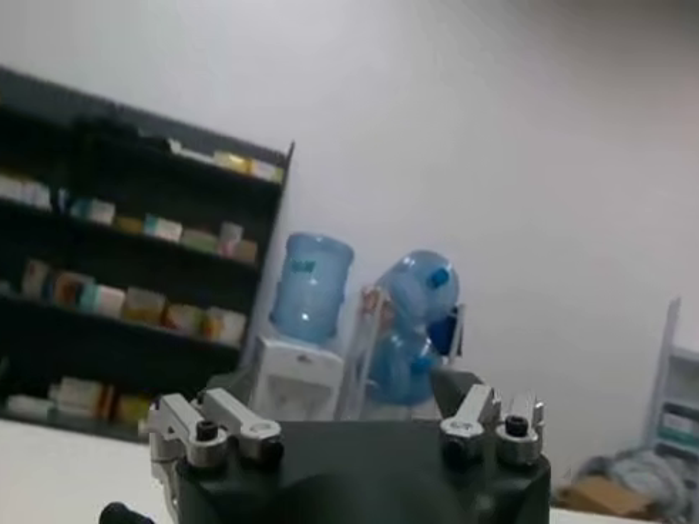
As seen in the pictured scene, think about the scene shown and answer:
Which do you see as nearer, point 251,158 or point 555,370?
point 251,158

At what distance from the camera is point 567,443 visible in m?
2.374

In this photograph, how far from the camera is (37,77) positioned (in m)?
1.796

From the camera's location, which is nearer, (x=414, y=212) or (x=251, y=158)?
(x=251, y=158)

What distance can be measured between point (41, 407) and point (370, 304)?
4.021ft

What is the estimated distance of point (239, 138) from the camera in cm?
200.5

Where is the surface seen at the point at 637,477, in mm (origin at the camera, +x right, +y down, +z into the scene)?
(1344, 1008, 2232)

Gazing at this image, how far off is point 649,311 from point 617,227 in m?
0.485

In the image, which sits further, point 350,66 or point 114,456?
point 350,66

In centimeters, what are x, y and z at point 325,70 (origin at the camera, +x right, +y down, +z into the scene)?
(-11.1, -86.3, 211.2)

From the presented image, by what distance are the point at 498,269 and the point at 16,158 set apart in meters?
2.149

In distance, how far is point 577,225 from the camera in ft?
8.025

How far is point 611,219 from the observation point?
2501 mm

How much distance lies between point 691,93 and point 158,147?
2800 mm

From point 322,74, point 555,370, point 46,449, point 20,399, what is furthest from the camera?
point 555,370

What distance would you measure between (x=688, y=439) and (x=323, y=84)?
2482 mm

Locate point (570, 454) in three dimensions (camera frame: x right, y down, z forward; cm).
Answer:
(110.1, 96.4, 237.3)

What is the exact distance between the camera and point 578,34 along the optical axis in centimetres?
247.2

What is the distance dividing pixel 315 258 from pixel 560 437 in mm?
1601

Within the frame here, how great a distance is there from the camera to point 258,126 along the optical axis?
79.85 inches

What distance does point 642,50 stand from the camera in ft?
8.461

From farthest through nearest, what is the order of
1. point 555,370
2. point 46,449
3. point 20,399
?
point 555,370, point 20,399, point 46,449

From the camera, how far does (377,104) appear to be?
7.137 ft
